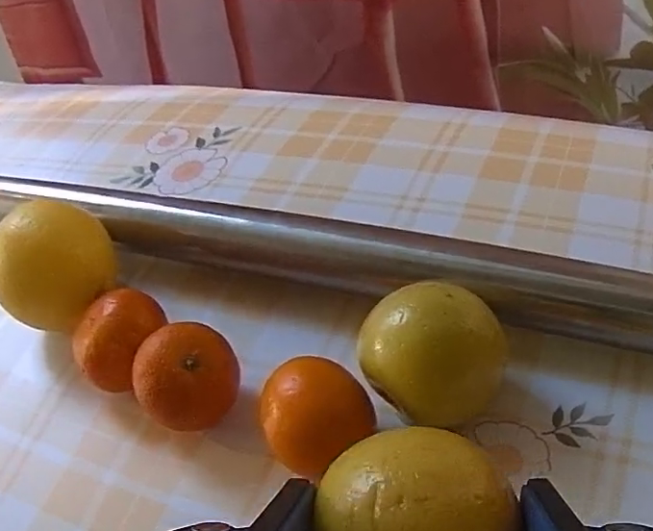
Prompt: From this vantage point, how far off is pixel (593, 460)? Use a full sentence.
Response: The photo places pixel (593, 460) at a depth of 21.2 cm.

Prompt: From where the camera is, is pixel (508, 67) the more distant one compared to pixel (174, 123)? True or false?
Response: True.

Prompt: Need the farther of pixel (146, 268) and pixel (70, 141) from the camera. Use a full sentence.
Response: Of pixel (146, 268) and pixel (70, 141), the camera is farther from pixel (70, 141).

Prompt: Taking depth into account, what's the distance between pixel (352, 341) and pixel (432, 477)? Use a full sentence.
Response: The distance separating pixel (352, 341) and pixel (432, 477) is roughly 14.8 cm.

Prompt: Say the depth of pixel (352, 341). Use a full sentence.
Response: The distance between the lens and pixel (352, 341) is 26.7 cm.

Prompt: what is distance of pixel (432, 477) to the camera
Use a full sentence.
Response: Seen from the camera, pixel (432, 477) lies at a depth of 11.9 cm.

